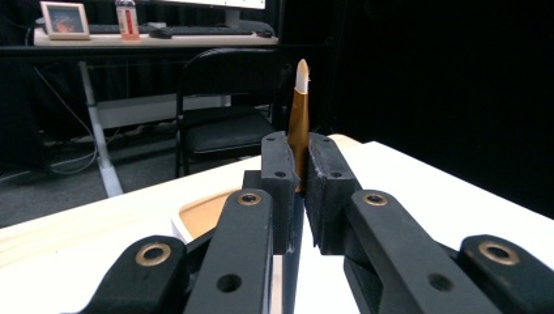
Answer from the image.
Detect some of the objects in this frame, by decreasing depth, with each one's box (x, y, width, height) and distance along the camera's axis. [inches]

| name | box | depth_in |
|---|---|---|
| desk | [34, 27, 244, 171] | 64.3 |
| black computer mouse | [256, 30, 17, 8] | 56.1 |
| black computer mouse | [149, 29, 23, 10] | 46.3 |
| black keyboard | [89, 25, 163, 12] | 45.7 |
| picture frame | [41, 1, 49, 40] | 38.1 |
| desk | [0, 135, 554, 179] | 11.8 |

